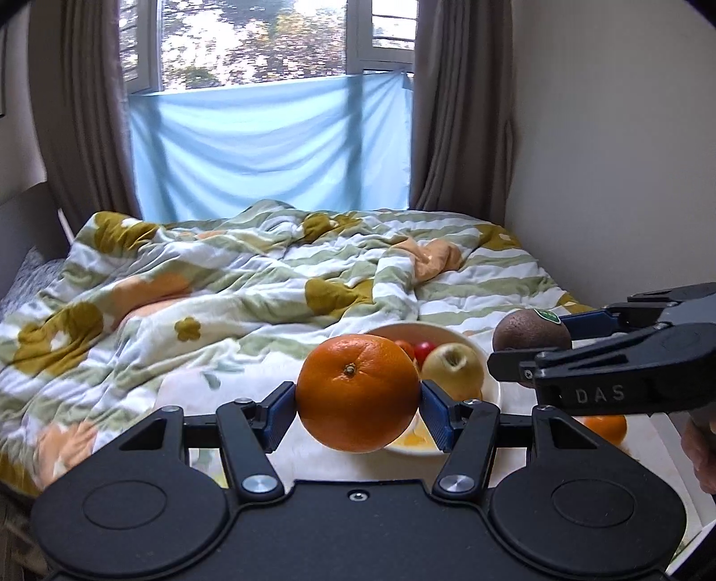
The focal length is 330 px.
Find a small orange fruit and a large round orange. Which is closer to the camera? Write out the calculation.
Small orange fruit: at (610, 426), depth ≈ 28.1 cm
Large round orange: at (359, 384), depth ≈ 12.5 cm
Compare the depths: 12.5 < 28.1
Closer to the camera: large round orange
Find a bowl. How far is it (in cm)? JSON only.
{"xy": [419, 334], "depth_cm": 43.4}
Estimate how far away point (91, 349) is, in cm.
67.1
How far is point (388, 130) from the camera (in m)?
1.36
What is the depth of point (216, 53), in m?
1.01
